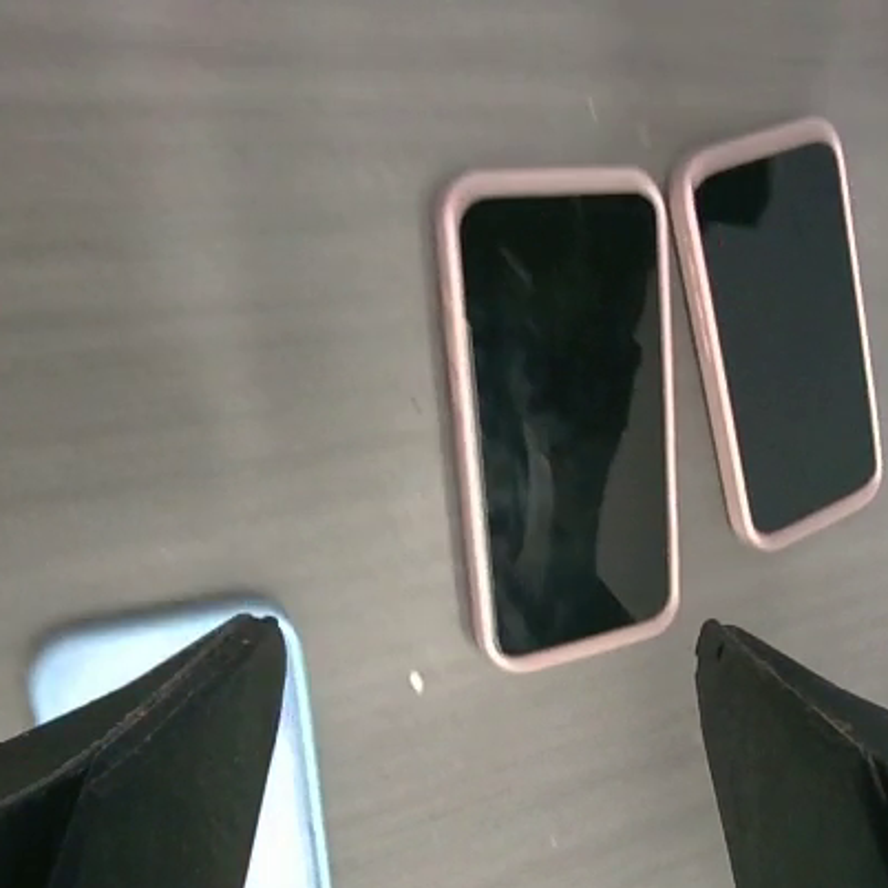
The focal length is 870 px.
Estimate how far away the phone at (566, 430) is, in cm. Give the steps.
Physical size ≈ 16.6 cm
Edge pixels: (548, 171), (583, 654)
Size in the image = √((583 - 548)² + (654 - 171)²) = 484 px
Distance = focal length × physical size / size in the image = 870 × 16.6 / 484 = 29.8 cm
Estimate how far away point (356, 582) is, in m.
0.286
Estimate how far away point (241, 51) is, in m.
0.238
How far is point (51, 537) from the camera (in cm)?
24.3
